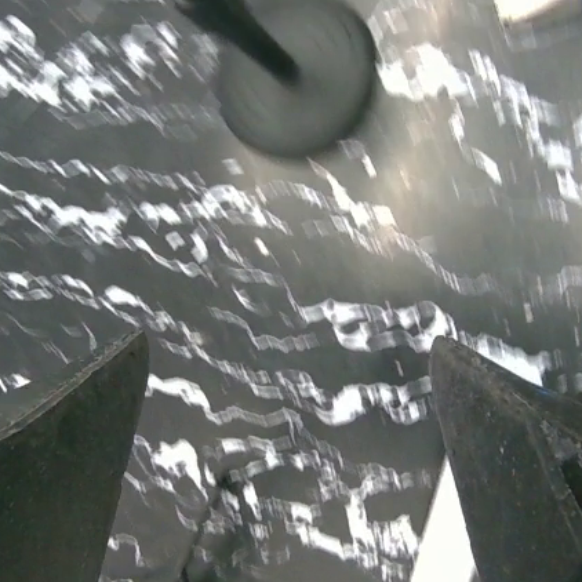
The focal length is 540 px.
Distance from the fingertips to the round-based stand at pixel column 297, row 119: 25 cm.
